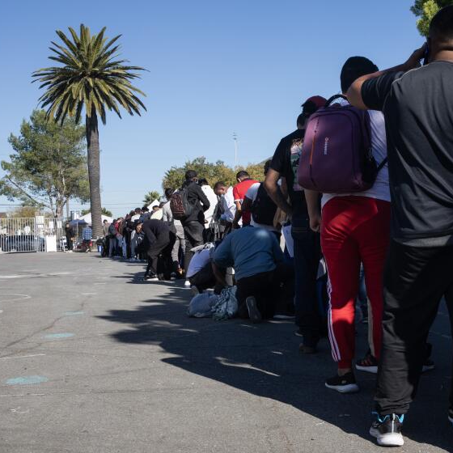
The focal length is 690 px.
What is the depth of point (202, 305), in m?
8.180
